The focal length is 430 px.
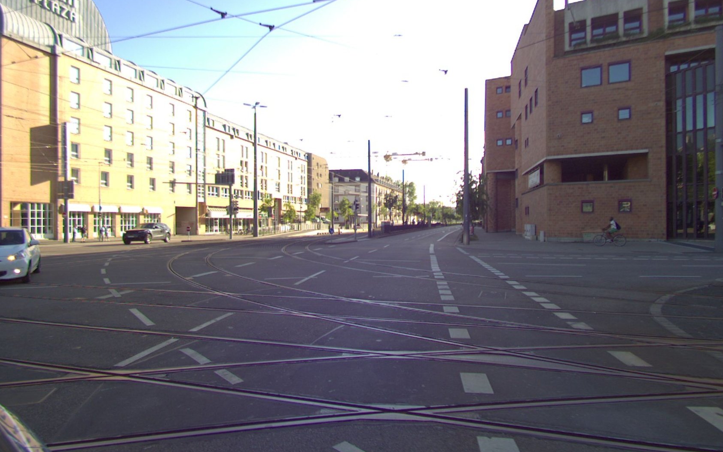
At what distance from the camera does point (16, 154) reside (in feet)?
137

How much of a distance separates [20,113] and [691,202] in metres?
58.6

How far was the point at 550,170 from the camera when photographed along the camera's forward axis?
34950 mm

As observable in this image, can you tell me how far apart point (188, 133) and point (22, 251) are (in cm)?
5931

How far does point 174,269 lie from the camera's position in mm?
15485

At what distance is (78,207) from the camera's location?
48252 millimetres

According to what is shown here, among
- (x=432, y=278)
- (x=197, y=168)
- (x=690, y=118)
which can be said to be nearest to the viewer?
(x=432, y=278)

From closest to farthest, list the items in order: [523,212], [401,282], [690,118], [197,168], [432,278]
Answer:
[401,282] < [432,278] < [690,118] < [523,212] < [197,168]

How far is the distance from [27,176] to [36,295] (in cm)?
4343

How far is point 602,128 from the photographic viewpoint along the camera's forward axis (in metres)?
32.0

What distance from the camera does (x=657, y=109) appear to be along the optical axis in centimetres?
3033

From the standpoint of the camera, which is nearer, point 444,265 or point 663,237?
point 444,265

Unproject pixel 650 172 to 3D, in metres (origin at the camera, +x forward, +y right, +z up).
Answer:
(30.54, 20.52, 3.70)

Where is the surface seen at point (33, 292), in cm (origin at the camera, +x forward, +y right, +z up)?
(972, -748, -148)

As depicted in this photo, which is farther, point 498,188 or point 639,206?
point 498,188

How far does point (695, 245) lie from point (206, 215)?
65461 mm

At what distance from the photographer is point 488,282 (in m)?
10.4

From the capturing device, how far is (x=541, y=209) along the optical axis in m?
34.9

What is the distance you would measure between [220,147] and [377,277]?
7001 cm

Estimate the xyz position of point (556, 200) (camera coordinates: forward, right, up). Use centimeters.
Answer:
(3348, 1518, 192)

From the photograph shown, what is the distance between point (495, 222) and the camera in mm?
64658

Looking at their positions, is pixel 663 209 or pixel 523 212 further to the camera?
pixel 523 212

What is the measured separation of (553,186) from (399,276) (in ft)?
89.6
